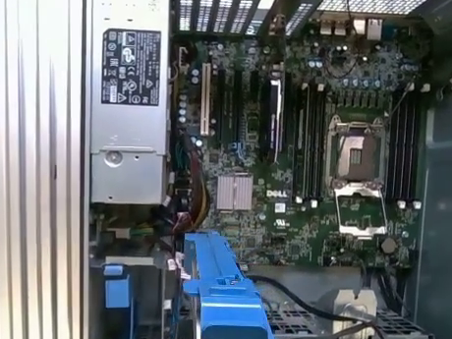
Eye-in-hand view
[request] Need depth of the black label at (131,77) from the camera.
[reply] The depth is 34.2 cm.
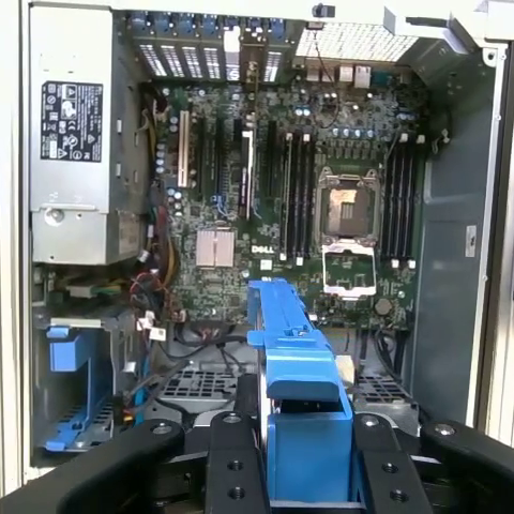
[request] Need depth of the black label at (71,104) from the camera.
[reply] The depth is 35.0 cm.
